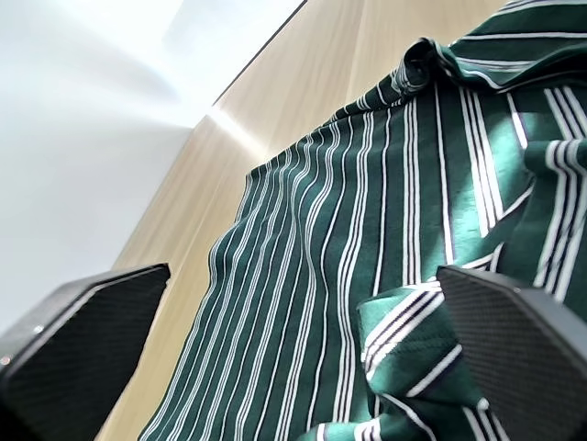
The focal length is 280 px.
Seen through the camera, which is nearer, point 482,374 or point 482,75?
point 482,374

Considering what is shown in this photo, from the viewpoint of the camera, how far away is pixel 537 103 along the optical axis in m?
0.14

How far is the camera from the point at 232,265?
0.28 metres

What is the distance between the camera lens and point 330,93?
0.31 meters

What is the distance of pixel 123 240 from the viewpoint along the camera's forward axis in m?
0.70

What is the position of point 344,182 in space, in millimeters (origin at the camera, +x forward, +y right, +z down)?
(210, 35, -43)

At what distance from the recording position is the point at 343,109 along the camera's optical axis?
0.823 feet

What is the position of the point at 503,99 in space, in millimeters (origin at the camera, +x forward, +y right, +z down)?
(148, 110, -75)

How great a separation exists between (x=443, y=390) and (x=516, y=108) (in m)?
0.14

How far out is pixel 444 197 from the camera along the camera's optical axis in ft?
0.48

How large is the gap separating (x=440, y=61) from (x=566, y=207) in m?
0.12

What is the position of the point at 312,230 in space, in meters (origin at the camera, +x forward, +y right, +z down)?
(0.202, 0.010, -0.007)

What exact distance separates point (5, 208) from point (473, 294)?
806 mm

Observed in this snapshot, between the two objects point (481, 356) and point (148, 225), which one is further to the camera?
point (148, 225)

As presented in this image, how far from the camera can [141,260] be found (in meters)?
0.51

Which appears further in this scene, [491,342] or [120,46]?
[120,46]

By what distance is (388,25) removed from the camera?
11.38 inches

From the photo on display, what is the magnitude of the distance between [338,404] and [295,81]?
16.34 inches

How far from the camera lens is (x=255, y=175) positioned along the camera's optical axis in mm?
343

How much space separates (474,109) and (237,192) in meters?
0.27

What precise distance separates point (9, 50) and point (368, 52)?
2.636 feet

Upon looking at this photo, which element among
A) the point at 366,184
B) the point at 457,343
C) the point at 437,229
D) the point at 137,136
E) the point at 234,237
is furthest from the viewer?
the point at 137,136

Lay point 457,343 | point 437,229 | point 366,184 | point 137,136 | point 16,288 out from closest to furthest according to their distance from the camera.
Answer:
1. point 457,343
2. point 437,229
3. point 366,184
4. point 16,288
5. point 137,136
